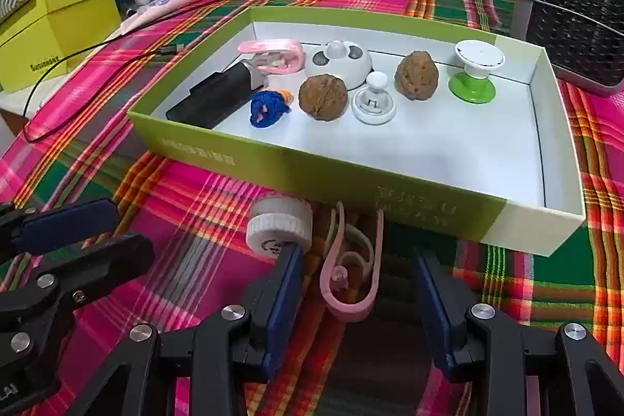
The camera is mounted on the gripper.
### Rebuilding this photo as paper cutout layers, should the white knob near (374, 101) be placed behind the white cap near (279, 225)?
Yes.

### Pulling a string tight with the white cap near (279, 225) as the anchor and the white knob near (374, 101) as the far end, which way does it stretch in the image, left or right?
Right.

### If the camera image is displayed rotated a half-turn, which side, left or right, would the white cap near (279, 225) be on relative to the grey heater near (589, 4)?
Right.

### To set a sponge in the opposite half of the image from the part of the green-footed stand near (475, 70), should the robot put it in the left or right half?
Left.

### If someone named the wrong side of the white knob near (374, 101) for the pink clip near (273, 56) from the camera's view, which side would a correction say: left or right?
Left.

